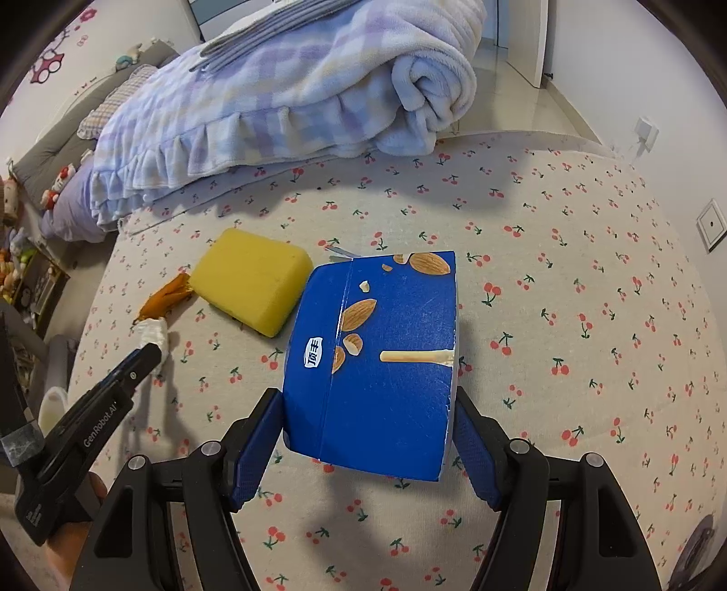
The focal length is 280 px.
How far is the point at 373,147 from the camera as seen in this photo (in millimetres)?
227

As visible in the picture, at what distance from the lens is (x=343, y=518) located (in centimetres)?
13.1

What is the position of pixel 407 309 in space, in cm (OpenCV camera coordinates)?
(1.6, -0.4, 10.7)

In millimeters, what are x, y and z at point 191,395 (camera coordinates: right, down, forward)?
(-131, 57, 177)

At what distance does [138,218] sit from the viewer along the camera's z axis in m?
0.29

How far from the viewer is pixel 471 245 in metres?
0.19

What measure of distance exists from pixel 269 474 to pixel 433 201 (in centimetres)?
23.8

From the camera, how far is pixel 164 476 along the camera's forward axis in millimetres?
59

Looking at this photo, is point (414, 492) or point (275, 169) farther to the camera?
point (275, 169)

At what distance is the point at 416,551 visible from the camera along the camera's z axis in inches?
4.58

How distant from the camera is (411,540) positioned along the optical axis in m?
0.12

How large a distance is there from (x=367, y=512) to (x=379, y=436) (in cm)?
7.9

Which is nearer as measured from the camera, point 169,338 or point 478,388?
point 478,388

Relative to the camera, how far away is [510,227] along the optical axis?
195mm

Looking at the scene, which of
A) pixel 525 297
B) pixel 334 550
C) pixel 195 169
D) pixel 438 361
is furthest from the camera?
pixel 195 169

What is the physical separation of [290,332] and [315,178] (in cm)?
16.4

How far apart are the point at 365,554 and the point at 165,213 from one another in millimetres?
412

